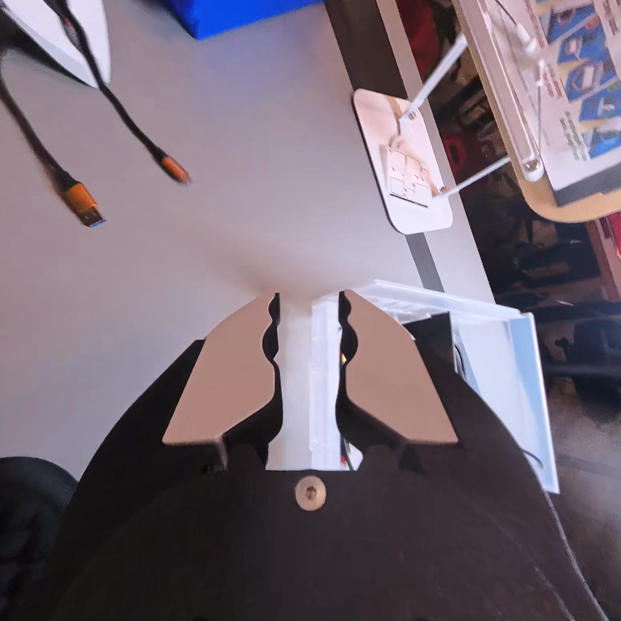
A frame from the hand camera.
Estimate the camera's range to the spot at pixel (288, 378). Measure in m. 0.271 m
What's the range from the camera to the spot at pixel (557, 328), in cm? 170.8 cm
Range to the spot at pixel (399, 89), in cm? 45.1 cm
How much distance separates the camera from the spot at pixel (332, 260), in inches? 12.7 in
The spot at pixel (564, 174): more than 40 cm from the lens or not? nope
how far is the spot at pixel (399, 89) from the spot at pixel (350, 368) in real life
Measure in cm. 56.4 cm
